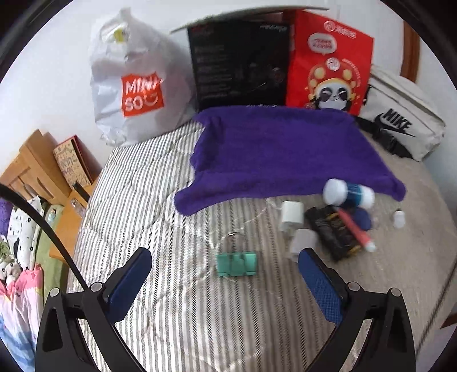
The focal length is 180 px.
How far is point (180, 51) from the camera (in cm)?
26.3
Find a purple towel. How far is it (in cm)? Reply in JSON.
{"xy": [282, 151], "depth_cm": 29.0}
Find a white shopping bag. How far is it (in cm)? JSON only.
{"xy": [131, 85], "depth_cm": 24.0}
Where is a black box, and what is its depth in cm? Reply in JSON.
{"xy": [240, 68], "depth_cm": 29.4}
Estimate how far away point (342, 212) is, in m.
0.203
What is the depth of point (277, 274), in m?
0.178
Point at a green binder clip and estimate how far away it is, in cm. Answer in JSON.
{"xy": [236, 263], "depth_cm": 17.8}
